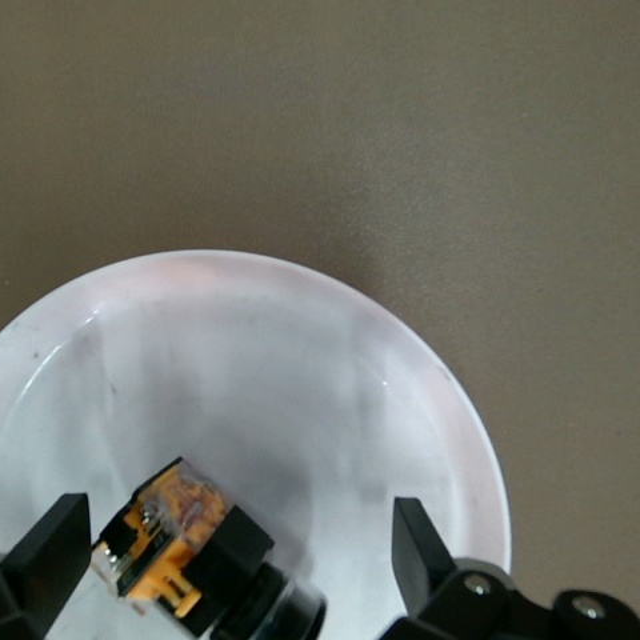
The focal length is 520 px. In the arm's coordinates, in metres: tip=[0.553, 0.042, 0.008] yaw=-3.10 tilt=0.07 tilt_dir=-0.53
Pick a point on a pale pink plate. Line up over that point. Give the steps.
Pale pink plate: pixel (250, 348)
Where the gripper would land: (246, 510)
Error right in the image ≈ 0.001 m
Error up in the image ≈ 0.050 m
Image right, in the arm's axes = (cos(yaw), sin(yaw)) = (cos(-3.10), sin(-3.10)) = (-0.999, -0.042)
Image up, in the arm's axes = (-sin(yaw), cos(yaw)) = (0.042, -0.999)
Move = error right × image right + error up × image up = 0.001 × (-0.999, -0.042) + 0.050 × (0.042, -0.999) = (0.001, -0.050) m
New position = tip + move = (0.553, 0.042) + (0.001, -0.050) = (0.554, -0.008) m
Distance to move = √(0.001² + (-0.050)²) = 0.050 m
Lined up before moving (within 0.02 m)? 0.050 ≥ 0.02, so no
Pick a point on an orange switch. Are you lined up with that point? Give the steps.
Orange switch: pixel (183, 542)
Where the gripper would land: (246, 510)
Error right in the image ≈ -0.015 m
Error up in the image ≈ 0.001 m
Image right, in the arm's axes = (cos(yaw), sin(yaw)) = (cos(-3.10), sin(-3.10)) = (-0.999, -0.042)
Image up, in the arm's axes = (-sin(yaw), cos(yaw)) = (0.042, -0.999)
Move = error right × image right + error up × image up = -0.015 × (-0.999, -0.042) + 0.001 × (0.042, -0.999) = (0.015, 0.000) m
New position = tip + move = (0.553, 0.042) + (0.015, 0.000) = (0.568, 0.042) m
Distance to move = √(0.015² + 0.000²) = 0.015 m
Lined up (within 0.02 m)? 0.015 < 0.02, so yes
